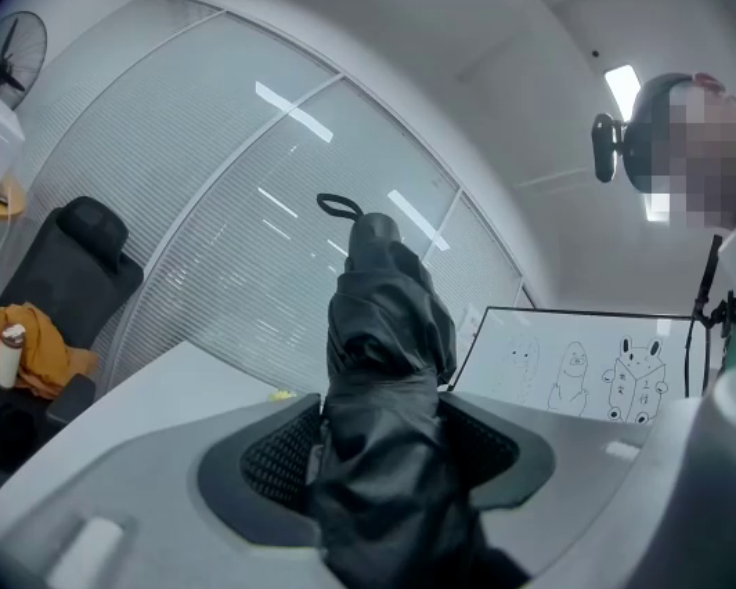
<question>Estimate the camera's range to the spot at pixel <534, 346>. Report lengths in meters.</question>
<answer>0.89m from the camera.</answer>
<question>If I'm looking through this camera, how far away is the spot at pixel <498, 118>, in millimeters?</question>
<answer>About 1348mm from the camera.</answer>
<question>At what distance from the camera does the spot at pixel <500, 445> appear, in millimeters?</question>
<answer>Depth: 61mm.</answer>
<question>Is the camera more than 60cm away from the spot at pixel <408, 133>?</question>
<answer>yep</answer>
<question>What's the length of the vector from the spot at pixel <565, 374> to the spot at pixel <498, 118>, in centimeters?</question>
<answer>Somewhere around 210cm.</answer>
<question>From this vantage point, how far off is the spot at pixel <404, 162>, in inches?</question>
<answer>About 45in.</answer>
